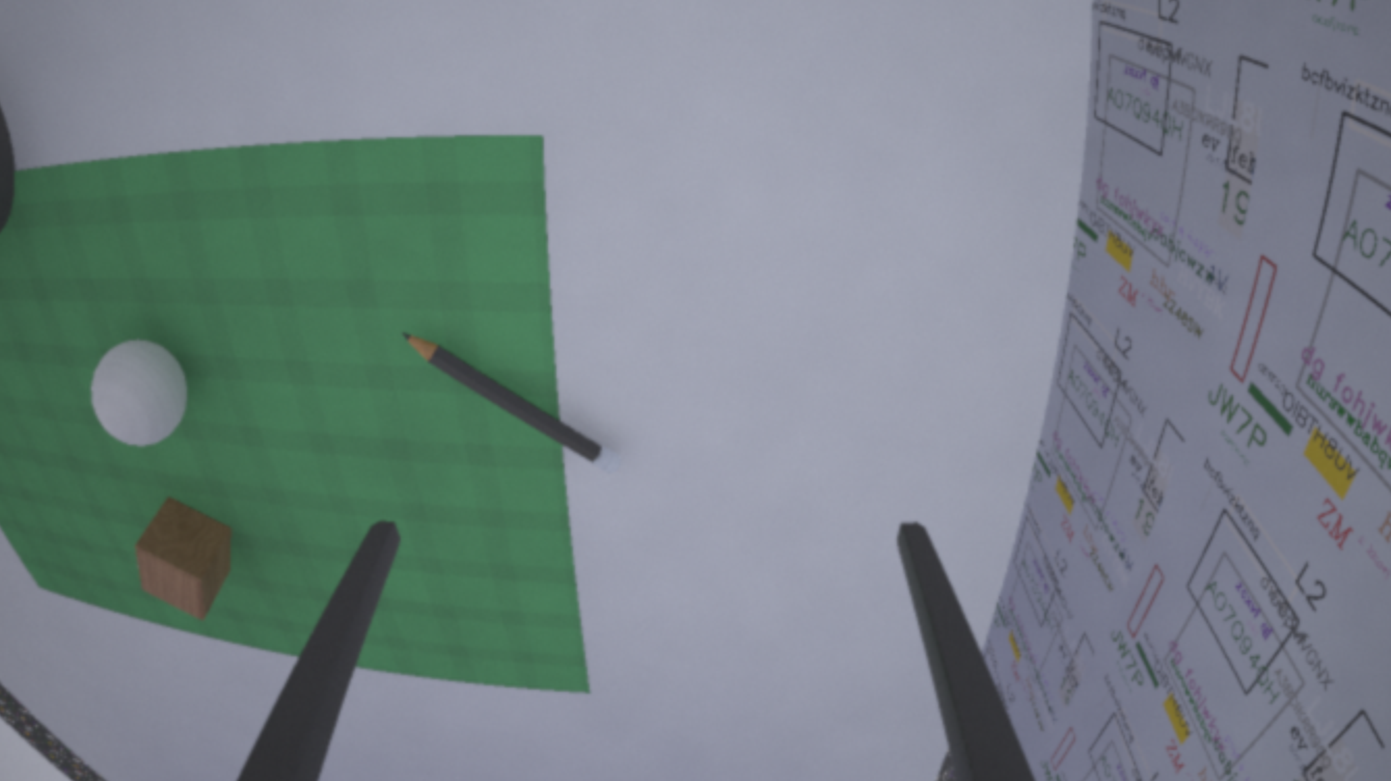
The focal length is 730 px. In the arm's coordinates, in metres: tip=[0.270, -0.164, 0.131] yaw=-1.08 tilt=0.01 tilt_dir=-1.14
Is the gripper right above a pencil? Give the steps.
Pencil: at (515, 404)
Going straight down, the gripper lands at: (661, 243)
Gap right in the image ~ -0.054 m
Gap up in the image ~ -0.057 m
Image right, in the arm's axes = (cos(yaw), sin(yaw)) = (cos(-1.08), sin(-1.08)) = (0.471, -0.882)
Image up, in the arm's axes = (-sin(yaw), cos(yaw)) = (0.882, 0.471)
Move = gap right * image right + gap up * image up = -0.054 * (0.471, -0.882) + (-0.057) * (0.882, 0.471) = (-0.076, 0.021) m
Target = tip + move = (0.270, -0.164) + (-0.076, 0.021) = (0.194, -0.143) m
Distance to move = sqrt((-0.076)**2 + 0.021**2) = 0.079 m
Lined up (within 0.02 m)? 0.079 >= 0.02, so no
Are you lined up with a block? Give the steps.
Block: at (183, 557)
Going straight down, the gripper lands at: (661, 243)
Gap right in the image ~ -0.234 m
Gap up in the image ~ -0.135 m
Image right, in the arm's axes = (cos(yaw), sin(yaw)) = (cos(-1.08), sin(-1.08)) = (0.471, -0.882)
Image up, in the arm's axes = (-sin(yaw), cos(yaw)) = (0.882, 0.471)
Move = gap right * image right + gap up * image up = -0.234 * (0.471, -0.882) + (-0.135) * (0.882, 0.471) = (-0.229, 0.143) m
Target = tip + move = (0.270, -0.164) + (-0.229, 0.143) = (0.041, -0.021) m
Distance to move = sqrt((-0.229)**2 + 0.143**2) = 0.270 m
Lined up (within 0.02 m)? 0.270 >= 0.02, so no
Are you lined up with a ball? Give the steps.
Ball: at (140, 393)
Going straight down, the gripper lands at: (661, 243)
Gap right in the image ~ -0.202 m
Gap up in the image ~ -0.036 m
Image right, in the arm's axes = (cos(yaw), sin(yaw)) = (cos(-1.08), sin(-1.08)) = (0.471, -0.882)
Image up, in the arm's axes = (-sin(yaw), cos(yaw)) = (0.882, 0.471)
Move = gap right * image right + gap up * image up = -0.202 * (0.471, -0.882) + (-0.036) * (0.882, 0.471) = (-0.127, 0.161) m
Target = tip + move = (0.270, -0.164) + (-0.127, 0.161) = (0.143, -0.003) m
Distance to move = sqrt((-0.127)**2 + 0.161**2) = 0.205 m
Lined up (within 0.02 m)? 0.205 >= 0.02, so no
